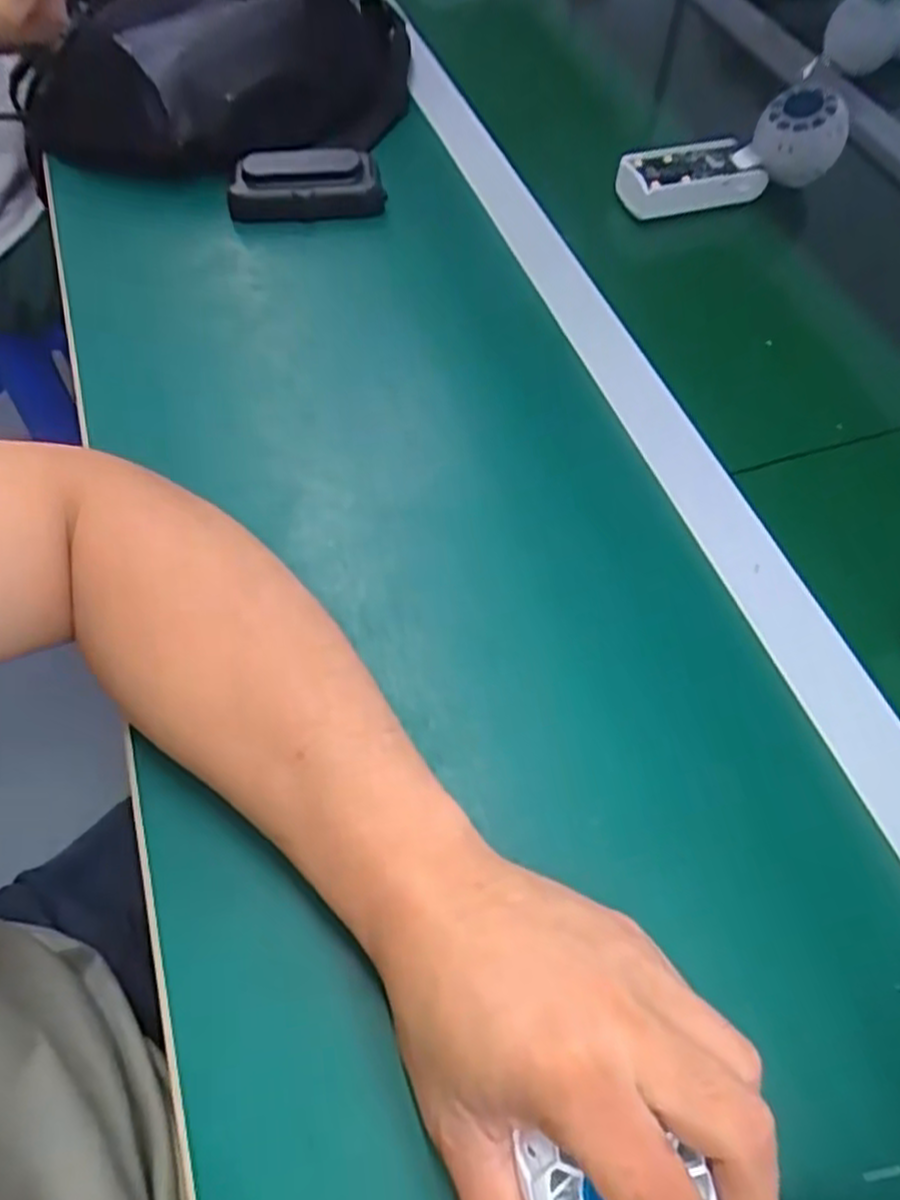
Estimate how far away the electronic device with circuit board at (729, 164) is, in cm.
56.7
